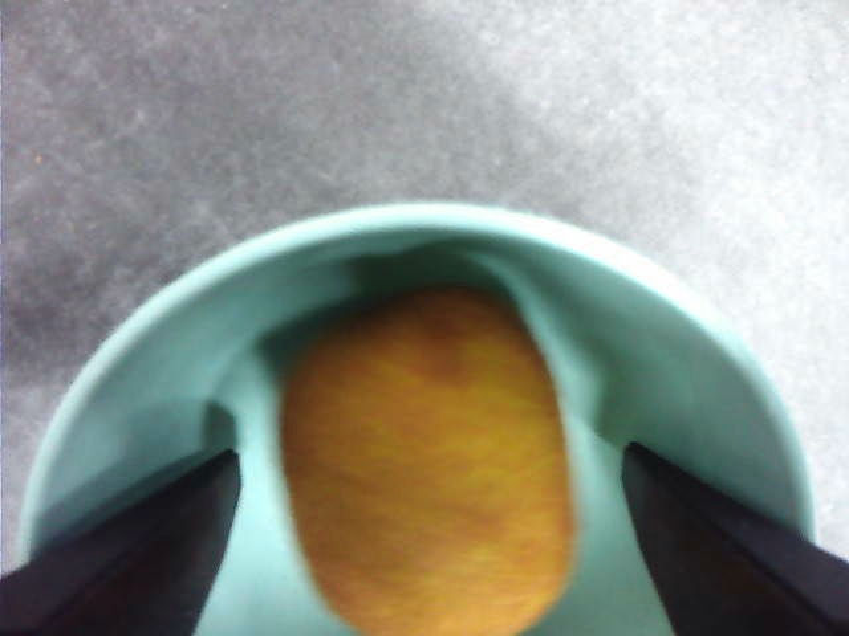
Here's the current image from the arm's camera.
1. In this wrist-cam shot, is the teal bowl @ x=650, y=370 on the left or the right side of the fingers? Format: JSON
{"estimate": "right"}
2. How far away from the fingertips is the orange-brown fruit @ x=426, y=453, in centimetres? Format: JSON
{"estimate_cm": 2.5}
